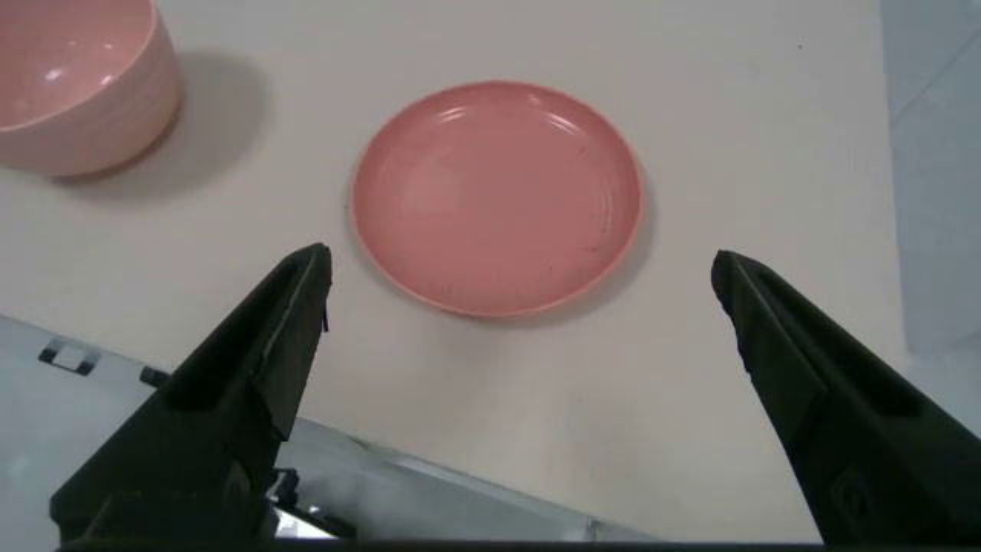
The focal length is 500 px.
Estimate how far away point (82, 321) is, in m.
0.295
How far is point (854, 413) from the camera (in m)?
0.077
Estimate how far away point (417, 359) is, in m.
0.286
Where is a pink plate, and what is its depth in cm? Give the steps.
Position in the image: (497, 195)
Opposite edges: (350, 199), (639, 199)
Size in the image = 639 - 350 = 289 px
True size: about 18.4 cm
Distance = focal length * true size / size in the image = 500 * 18.4 / 289 = 31.8 cm
